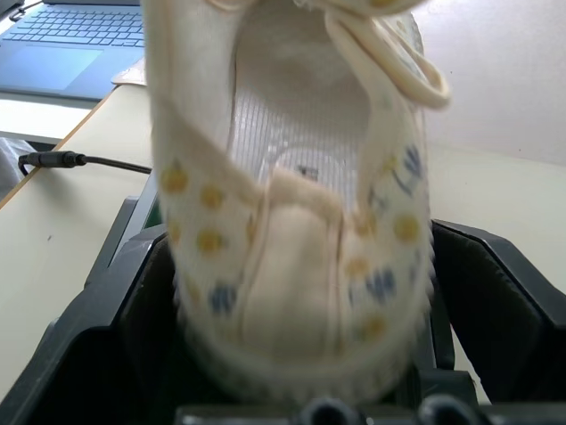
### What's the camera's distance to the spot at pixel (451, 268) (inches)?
3.2 inches

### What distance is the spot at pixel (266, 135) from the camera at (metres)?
0.086 metres

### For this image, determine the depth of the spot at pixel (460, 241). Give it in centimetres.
7.8 centimetres

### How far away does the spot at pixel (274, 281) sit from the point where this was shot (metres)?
0.061 metres

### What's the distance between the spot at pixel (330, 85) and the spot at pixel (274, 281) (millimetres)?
54 millimetres

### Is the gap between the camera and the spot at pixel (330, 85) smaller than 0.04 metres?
No

